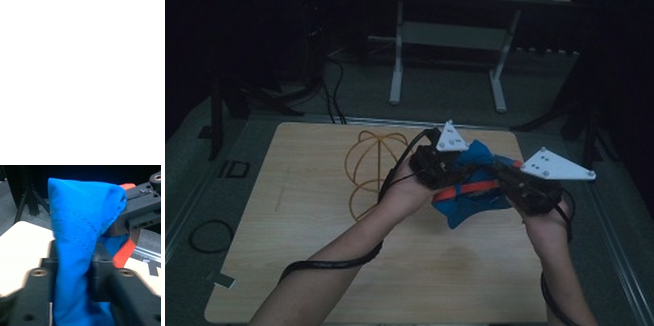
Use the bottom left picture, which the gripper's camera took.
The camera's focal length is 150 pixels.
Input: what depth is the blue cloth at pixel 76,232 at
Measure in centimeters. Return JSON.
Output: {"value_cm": 9.6}
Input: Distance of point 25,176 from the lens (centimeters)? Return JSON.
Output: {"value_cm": 127.8}
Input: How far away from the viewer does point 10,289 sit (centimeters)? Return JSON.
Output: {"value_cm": 37.1}
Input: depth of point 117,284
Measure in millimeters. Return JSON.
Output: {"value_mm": 69}
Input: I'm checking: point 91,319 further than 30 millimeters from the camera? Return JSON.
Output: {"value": true}
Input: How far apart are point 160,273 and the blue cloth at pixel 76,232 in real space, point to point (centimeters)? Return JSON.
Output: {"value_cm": 40.5}
